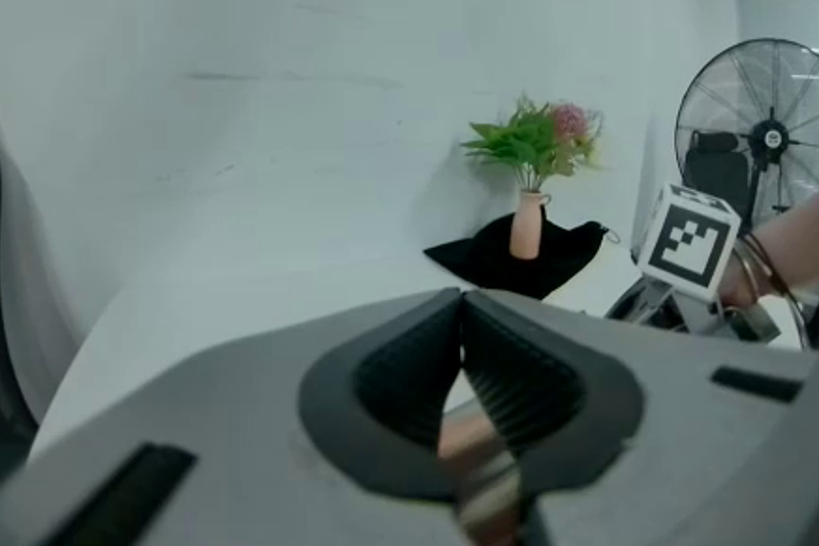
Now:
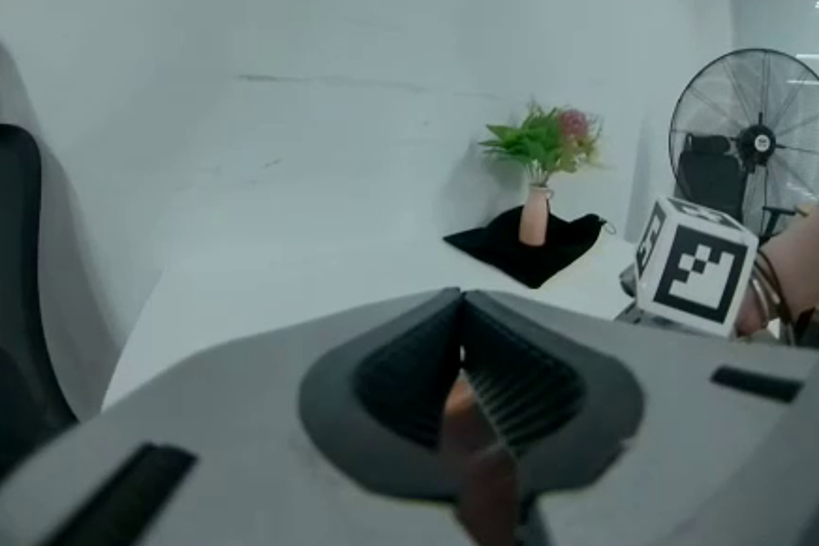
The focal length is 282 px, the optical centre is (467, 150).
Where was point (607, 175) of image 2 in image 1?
[609, 178]
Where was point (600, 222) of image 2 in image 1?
[601, 230]
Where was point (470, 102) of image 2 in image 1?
[452, 98]
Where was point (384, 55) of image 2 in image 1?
[349, 47]
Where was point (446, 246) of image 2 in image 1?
[427, 260]
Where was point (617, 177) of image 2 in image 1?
[620, 180]
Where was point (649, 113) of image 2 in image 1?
[653, 110]
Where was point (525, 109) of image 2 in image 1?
[513, 105]
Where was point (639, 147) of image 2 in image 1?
[644, 146]
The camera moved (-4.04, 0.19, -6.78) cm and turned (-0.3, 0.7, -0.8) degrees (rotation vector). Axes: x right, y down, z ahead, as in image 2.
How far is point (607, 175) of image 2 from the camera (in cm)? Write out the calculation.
Same point in image 1: (609, 178)
Lens distortion: too large to triangulate
Estimated depth: about 103.9 cm
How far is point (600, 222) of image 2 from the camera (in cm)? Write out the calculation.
Same point in image 1: (601, 230)
Lens distortion: too large to triangulate
Estimated depth: about 65.4 cm
